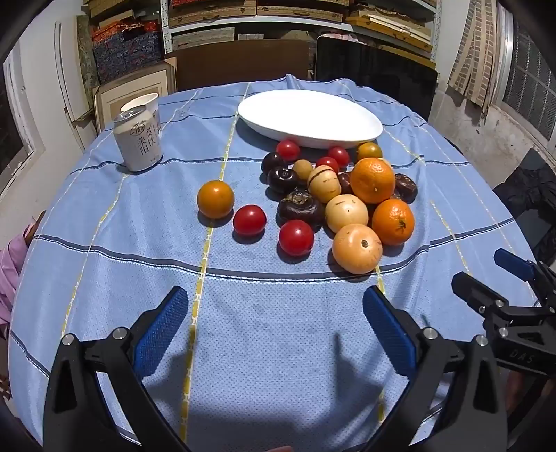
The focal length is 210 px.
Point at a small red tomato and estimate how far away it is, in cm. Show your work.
Location: (296, 237)
Opposite edges: (296, 219), (296, 256)
Size in pixels = 256 - 219 = 37 px
Real size ~ 3.1 cm
Distance = focal length * real size / size in pixels = 210 * 3.1 / 37 = 17.6 cm
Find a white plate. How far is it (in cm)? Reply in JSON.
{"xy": [317, 120], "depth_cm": 36.0}
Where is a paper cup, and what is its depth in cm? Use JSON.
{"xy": [149, 101], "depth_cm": 26.1}
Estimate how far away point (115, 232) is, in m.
0.196
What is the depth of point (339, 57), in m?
2.395
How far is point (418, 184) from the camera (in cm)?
25.0
